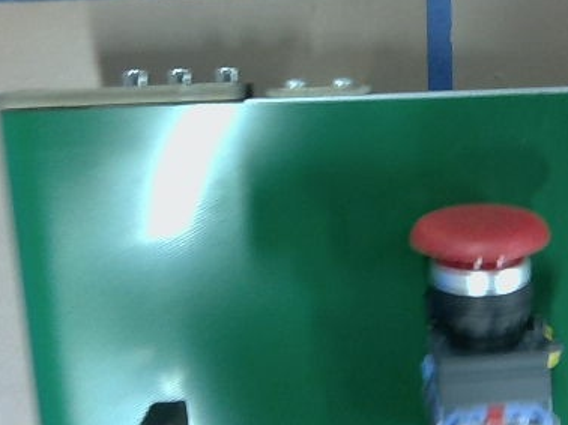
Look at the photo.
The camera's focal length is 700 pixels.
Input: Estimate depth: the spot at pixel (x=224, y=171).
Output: 220 mm
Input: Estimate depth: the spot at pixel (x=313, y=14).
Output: 273 mm
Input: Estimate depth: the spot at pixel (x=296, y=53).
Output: 277 mm
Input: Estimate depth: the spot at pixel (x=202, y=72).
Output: 283 mm
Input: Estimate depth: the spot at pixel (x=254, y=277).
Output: 227 mm
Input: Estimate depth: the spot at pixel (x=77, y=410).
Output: 242 mm
